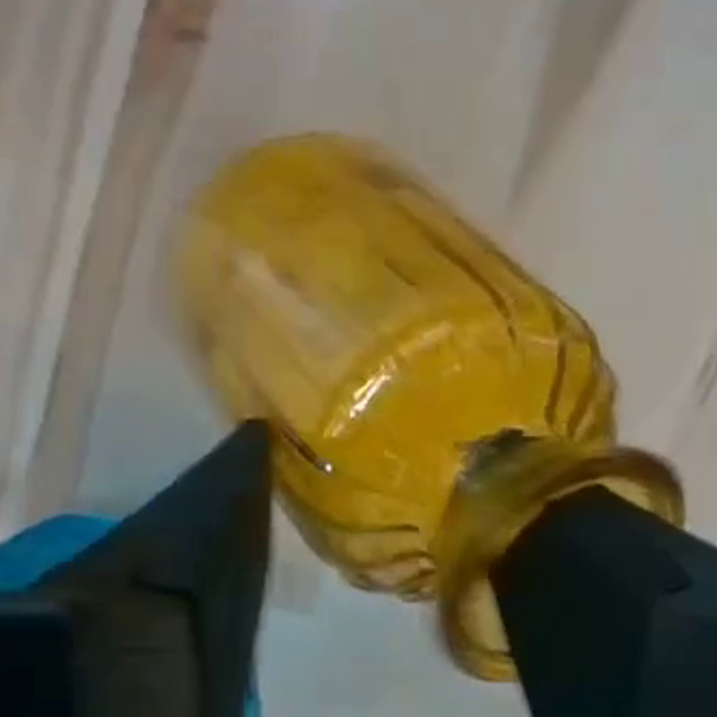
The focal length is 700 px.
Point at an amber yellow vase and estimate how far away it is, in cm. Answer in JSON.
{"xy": [381, 337], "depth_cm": 9.2}
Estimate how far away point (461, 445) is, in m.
0.091
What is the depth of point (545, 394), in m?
0.091
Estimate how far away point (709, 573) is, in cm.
6.2
